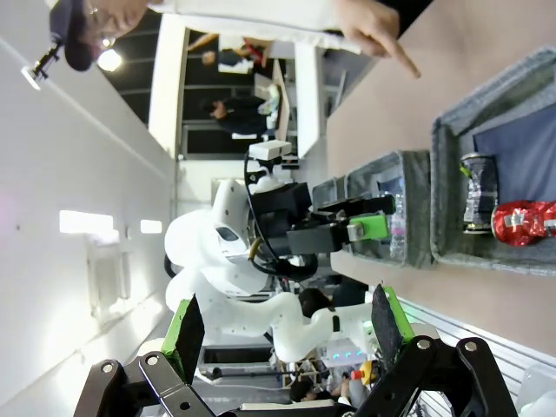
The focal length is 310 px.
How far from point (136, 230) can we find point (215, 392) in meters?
2.422

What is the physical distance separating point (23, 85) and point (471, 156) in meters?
2.486

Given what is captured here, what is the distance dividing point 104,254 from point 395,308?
10.850 ft

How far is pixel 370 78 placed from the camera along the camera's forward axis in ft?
2.629

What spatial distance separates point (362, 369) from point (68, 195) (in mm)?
2512

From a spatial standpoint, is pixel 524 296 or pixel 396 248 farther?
pixel 396 248

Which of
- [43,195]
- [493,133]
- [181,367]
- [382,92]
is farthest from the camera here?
[43,195]

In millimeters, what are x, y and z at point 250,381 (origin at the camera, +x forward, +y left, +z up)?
(4582, 405, -2594)

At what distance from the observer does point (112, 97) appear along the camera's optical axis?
3153 mm

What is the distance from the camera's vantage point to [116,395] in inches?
3.38

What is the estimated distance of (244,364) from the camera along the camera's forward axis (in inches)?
193.23

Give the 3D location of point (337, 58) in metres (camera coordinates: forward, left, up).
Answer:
(3.283, -0.702, 1.826)

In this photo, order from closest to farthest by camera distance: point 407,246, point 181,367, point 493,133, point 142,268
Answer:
1. point 181,367
2. point 493,133
3. point 407,246
4. point 142,268

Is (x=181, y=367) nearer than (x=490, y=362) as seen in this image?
No

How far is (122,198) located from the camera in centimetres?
350.2

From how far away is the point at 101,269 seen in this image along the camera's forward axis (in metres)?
2.770

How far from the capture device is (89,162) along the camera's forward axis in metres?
2.665

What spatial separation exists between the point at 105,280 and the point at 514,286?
3.263 m

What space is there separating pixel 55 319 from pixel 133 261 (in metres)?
1.836

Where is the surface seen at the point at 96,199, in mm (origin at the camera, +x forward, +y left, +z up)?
(2817, 1783, 187)

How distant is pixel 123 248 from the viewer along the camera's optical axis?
133.53 inches

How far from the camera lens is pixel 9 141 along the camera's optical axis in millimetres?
1483

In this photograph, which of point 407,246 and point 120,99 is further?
point 120,99
